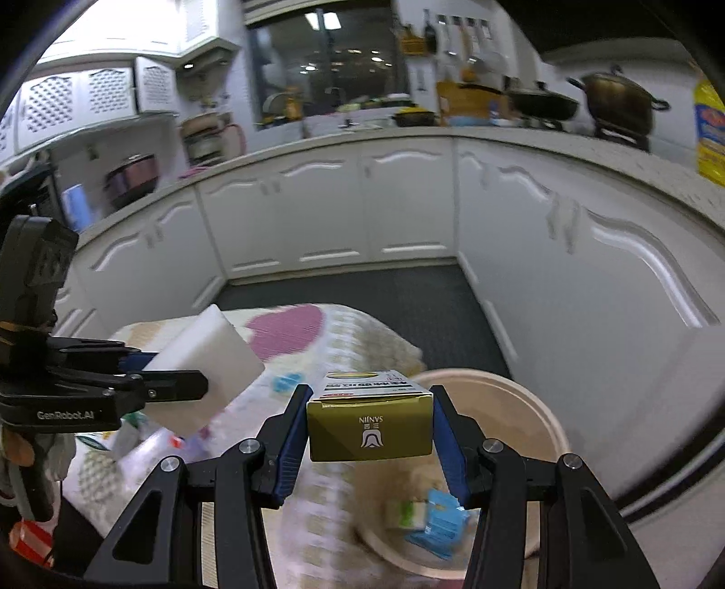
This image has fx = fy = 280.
the surface at (469, 92) distance to camera	102.5 cm
the surface at (361, 417) distance from the surface at (342, 92)	203.8 cm
closer one (the surface at (221, 459), the surface at (501, 239))	The surface at (221, 459)
the surface at (342, 92) depth estimate	139.7 cm
